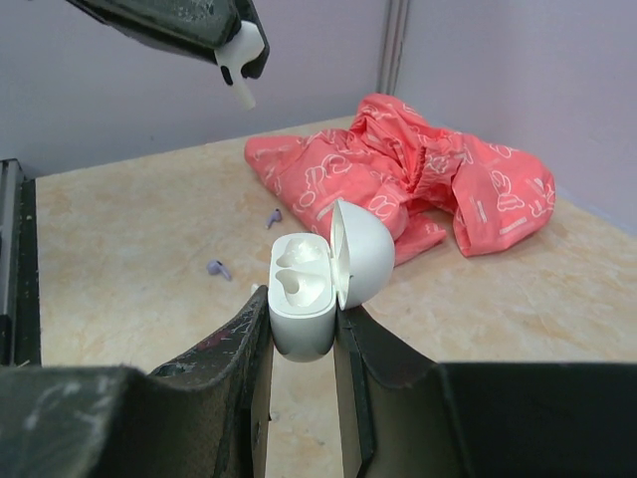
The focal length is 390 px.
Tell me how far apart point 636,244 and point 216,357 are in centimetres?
62.6

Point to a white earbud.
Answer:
[240,52]

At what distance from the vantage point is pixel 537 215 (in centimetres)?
48.3

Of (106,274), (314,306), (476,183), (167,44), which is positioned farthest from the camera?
(476,183)

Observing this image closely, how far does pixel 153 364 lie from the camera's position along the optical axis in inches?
13.89

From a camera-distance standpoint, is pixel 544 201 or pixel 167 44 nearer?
pixel 167 44

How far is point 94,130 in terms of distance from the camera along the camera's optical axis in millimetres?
663

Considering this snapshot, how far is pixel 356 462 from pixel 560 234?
55.9cm

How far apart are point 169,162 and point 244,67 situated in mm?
555

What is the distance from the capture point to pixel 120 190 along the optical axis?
572 mm

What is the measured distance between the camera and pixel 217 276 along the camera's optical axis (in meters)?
0.443

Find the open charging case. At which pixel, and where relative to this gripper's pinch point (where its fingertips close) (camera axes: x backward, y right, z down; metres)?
[299, 289], offset (0.031, -0.002, -0.006)

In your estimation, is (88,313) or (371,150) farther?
(371,150)

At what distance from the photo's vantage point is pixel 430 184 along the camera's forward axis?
1.580ft

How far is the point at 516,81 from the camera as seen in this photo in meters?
0.634

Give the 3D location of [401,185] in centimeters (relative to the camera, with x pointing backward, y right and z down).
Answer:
(-52.6, 11.2, -7.6)

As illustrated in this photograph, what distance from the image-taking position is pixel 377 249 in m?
0.112

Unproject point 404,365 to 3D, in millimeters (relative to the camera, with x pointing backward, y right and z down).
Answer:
(-77, 17, 24)

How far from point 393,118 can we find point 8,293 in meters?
0.500
